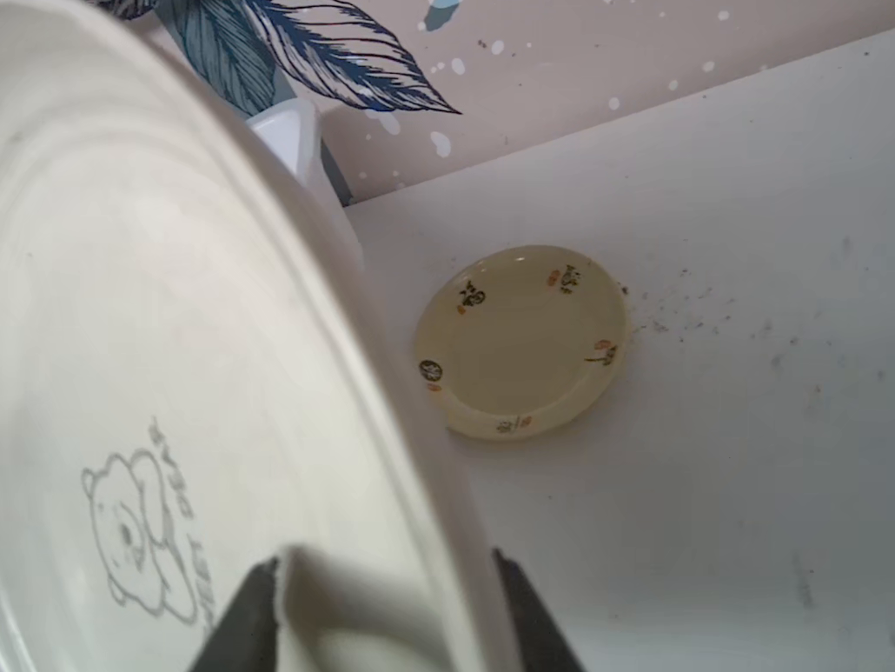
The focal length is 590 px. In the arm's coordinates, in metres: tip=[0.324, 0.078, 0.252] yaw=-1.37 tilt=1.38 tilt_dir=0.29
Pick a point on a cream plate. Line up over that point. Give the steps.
Cream plate: at (521, 337)
Going straight down, the gripper lands at: (376, 589)
Error right in the image ≈ 0.004 m
Error up in the image ≈ 0.246 m
Image right, in the arm's axes = (cos(yaw), sin(yaw)) = (cos(-1.37), sin(-1.37)) = (0.199, -0.980)
Image up, in the arm's axes = (-sin(yaw), cos(yaw)) = (0.980, 0.199)
Move = error right * image right + error up * image up = 0.004 * (0.199, -0.980) + 0.246 * (0.980, 0.199) = (0.242, 0.045) m
New position = tip + move = (0.324, 0.078) + (0.242, 0.045) = (0.566, 0.123) m
Length of the move = sqrt(0.242^2 + 0.045^2) = 0.246 m
Lined up before moving (within 0.02 m)? 0.246 >= 0.02, so no
